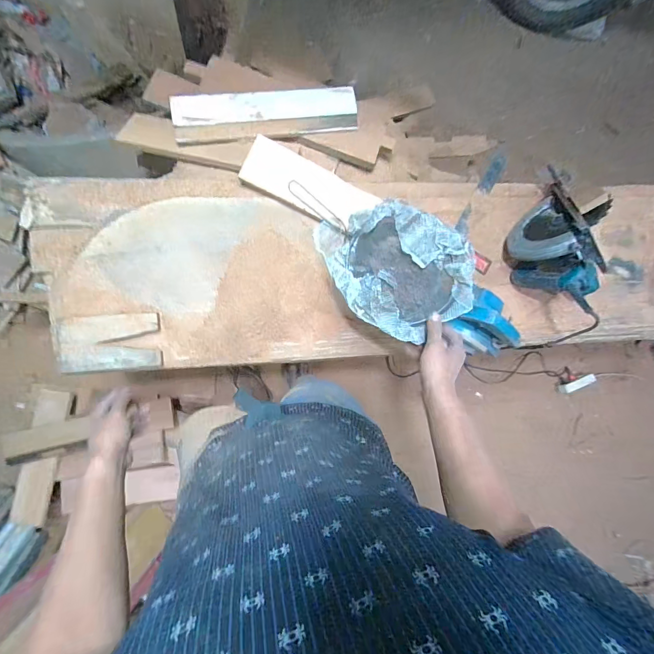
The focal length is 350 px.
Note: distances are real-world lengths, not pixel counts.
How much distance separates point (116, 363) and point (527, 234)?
979mm

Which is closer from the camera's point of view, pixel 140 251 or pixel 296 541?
pixel 296 541

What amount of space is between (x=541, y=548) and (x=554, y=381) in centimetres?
163.7

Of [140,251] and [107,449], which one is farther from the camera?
[140,251]

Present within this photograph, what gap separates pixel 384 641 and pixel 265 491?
0.521ft

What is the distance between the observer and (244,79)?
90.5 centimetres

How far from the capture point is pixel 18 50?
1.21m

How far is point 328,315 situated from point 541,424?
1565 millimetres

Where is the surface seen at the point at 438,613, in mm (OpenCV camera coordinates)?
(59, 152, 179)

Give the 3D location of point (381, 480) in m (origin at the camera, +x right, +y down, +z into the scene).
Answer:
(0.049, 0.142, 0.314)

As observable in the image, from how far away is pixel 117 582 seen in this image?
0.39 m

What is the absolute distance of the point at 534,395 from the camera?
5.745ft

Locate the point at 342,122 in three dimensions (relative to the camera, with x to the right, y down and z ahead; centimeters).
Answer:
(3.7, -50.3, 88.9)

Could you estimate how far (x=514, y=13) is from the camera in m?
1.82

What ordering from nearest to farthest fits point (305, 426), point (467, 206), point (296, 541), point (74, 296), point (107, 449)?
1. point (296, 541)
2. point (305, 426)
3. point (107, 449)
4. point (74, 296)
5. point (467, 206)

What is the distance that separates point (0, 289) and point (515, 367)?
6.750 feet

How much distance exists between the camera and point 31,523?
43.43 inches

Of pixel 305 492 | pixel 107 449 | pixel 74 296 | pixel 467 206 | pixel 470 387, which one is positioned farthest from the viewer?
pixel 470 387

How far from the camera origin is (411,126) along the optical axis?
124.8cm

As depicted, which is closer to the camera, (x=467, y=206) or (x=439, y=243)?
(x=439, y=243)

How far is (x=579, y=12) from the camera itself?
1717 millimetres

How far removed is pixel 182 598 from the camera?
211mm

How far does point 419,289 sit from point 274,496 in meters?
0.46
